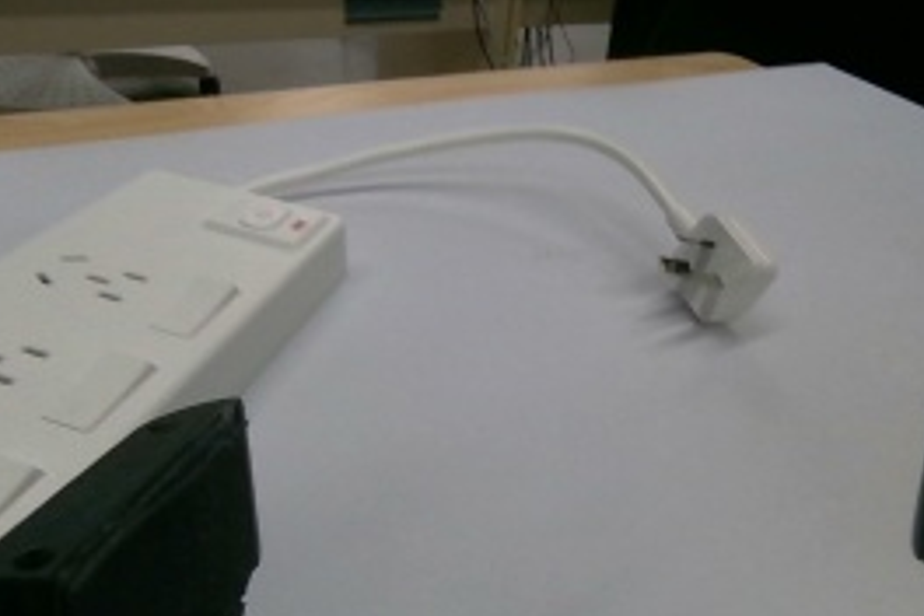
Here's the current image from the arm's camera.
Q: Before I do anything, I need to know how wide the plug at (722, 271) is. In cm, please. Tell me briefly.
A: The breadth of the plug at (722, 271) is about 3.9cm.
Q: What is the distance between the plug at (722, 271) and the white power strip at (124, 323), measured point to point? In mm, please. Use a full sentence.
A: Measured point to point, the plug at (722, 271) and the white power strip at (124, 323) are 213mm apart.
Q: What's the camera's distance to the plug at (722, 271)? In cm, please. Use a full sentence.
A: Seen from the camera, the plug at (722, 271) lies at a depth of 29.7cm.
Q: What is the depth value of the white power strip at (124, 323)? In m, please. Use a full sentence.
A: The camera is separated from the white power strip at (124, 323) by 0.227m.
